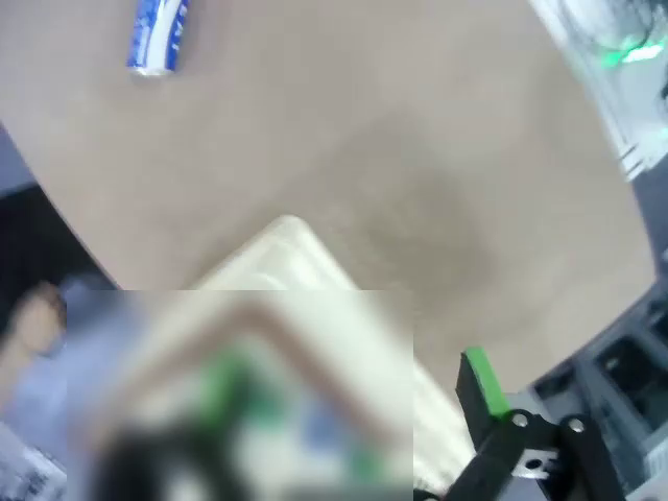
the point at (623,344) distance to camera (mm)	1198
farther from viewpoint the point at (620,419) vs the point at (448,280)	point at (620,419)
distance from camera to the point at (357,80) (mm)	342
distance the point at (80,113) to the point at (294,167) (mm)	268
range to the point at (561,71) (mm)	326
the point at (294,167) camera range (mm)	373
